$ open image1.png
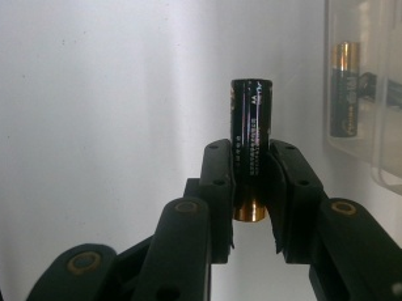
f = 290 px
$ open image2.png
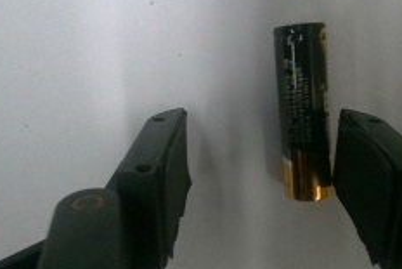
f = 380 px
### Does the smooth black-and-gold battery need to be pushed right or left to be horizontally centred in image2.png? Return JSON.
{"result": "left"}

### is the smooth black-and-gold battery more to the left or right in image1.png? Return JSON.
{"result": "right"}

